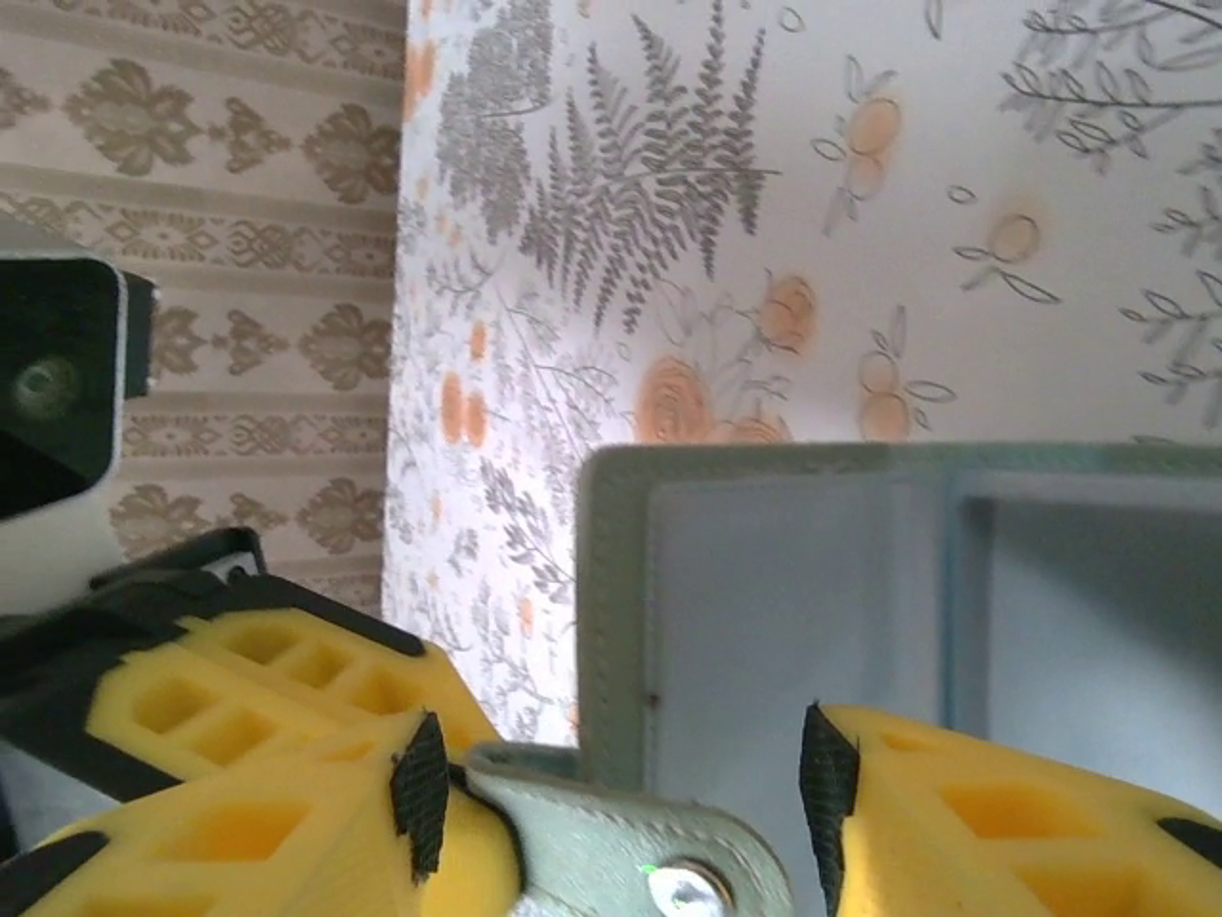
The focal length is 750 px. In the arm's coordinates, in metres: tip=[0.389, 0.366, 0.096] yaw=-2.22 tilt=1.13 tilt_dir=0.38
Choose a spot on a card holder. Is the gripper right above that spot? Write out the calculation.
Card holder: at (1020, 597)
Where the gripper would land: (626, 742)
Offset right in the picture ≈ 0.005 m
Offset up in the picture ≈ 0.013 m
Picture right, in the arm's axes = (cos(yaw), sin(yaw)) = (cos(-2.22), sin(-2.22)) = (-0.605, -0.797)
Picture up, in the arm's axes = (-sin(yaw), cos(yaw)) = (0.797, -0.605)
Move = offset right × picture right + offset up × picture up = 0.005 × (-0.605, -0.797) + 0.013 × (0.797, -0.605) = (0.007, -0.012) m
Target = tip + move = (0.389, 0.366) + (0.007, -0.012) = (0.396, 0.354) m
Length of the move = √(0.007² + (-0.012)²) = 0.014 m
Lined up (within 0.02 m)? 0.014 < 0.02, so yes
